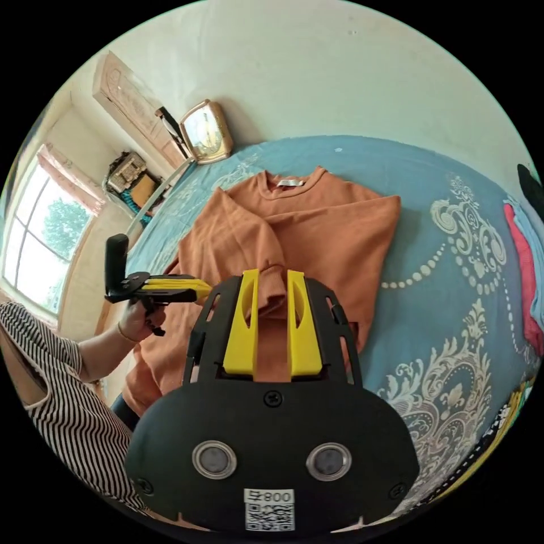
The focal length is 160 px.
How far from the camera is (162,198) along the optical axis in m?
2.07

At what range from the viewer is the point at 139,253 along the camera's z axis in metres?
0.80

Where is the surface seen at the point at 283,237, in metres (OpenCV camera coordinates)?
(0.022, -0.092, 0.372)

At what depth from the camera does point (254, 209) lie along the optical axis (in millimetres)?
478

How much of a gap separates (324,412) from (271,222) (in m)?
0.39

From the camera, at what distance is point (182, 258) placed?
0.45m

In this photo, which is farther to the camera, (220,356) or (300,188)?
(300,188)

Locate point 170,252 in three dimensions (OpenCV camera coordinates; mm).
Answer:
(-452, -104, 606)

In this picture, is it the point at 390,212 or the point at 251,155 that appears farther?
the point at 251,155

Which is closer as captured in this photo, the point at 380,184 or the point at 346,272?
the point at 346,272

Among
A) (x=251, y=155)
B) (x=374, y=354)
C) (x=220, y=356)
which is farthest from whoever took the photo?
(x=251, y=155)

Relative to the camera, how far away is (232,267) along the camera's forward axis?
348 millimetres

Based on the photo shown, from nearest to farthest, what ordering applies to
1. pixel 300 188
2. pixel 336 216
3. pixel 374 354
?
pixel 374 354, pixel 336 216, pixel 300 188

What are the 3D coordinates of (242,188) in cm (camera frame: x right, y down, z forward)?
(-12.1, -33.3, 54.4)

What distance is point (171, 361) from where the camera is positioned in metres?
0.34

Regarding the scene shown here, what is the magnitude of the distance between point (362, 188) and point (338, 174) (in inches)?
4.51

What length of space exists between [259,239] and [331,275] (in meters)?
0.18

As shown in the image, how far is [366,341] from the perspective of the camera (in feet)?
0.76

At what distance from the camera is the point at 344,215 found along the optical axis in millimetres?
320

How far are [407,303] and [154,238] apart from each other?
112.5 cm

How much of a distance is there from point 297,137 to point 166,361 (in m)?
1.04

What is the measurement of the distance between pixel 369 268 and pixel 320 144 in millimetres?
590

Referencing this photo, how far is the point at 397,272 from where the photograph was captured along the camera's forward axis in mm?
252
